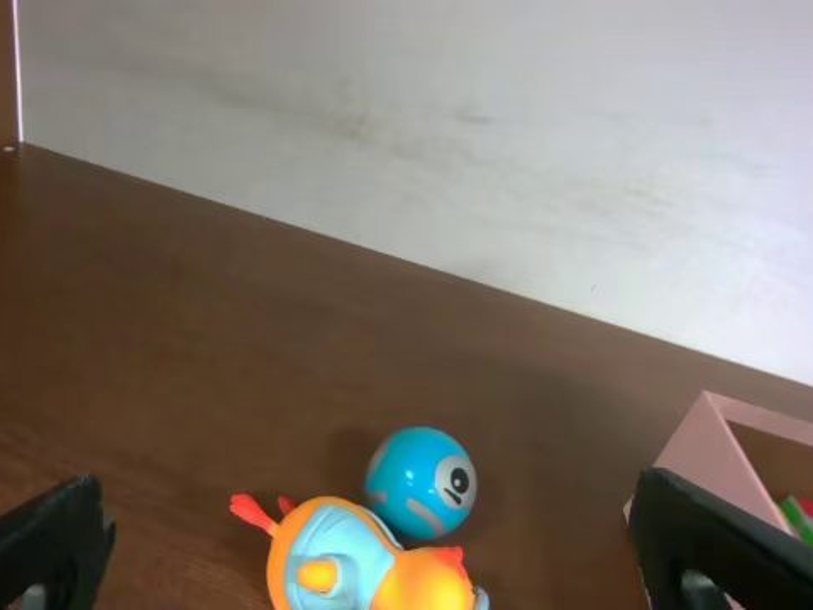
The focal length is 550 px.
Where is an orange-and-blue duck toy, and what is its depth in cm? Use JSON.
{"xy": [342, 568], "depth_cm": 22.0}
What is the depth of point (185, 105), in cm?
61.9
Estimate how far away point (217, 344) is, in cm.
41.1
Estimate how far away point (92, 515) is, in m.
0.090
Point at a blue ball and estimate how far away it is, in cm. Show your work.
Location: (420, 473)
Endpoints: (380, 446), (463, 518)
Apparent span = sqrt((463 - 380)**2 + (518 - 446)**2) = 110 px
Real span ~ 5.4 cm
Distance = focal length * real span / apparent span = 550 * 5.4 / 110 = 27.0 cm
